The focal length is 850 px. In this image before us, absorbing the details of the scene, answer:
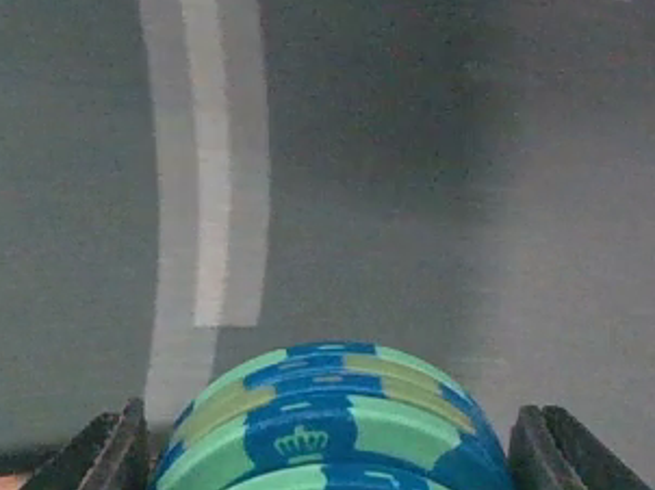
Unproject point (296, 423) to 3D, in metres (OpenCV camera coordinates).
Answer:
(-0.003, 0.017, 0.082)

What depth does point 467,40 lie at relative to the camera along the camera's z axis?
0.14 m

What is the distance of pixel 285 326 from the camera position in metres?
0.16

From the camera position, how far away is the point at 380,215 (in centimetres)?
15.0

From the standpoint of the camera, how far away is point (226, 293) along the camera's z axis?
0.15 metres

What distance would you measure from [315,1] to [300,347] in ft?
0.22

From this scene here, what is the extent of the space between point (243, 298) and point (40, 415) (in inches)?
1.75

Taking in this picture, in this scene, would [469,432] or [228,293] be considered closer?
[469,432]

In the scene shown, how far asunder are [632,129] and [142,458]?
0.331ft

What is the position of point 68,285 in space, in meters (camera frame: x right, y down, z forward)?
(-0.046, 0.007, 0.152)

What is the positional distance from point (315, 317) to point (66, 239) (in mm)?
47

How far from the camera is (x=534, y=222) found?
153mm

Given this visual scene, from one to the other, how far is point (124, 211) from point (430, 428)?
83 millimetres

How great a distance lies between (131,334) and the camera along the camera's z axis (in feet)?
0.51

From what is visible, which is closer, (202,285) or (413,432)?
(413,432)

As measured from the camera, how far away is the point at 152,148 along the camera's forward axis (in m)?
0.14

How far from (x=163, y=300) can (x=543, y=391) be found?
72 mm

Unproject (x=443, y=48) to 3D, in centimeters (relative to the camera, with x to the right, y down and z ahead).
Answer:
(2.0, -3.3, 14.2)

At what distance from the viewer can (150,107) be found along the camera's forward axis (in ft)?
0.47

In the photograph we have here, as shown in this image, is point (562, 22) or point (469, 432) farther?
point (562, 22)

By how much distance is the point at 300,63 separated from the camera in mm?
142
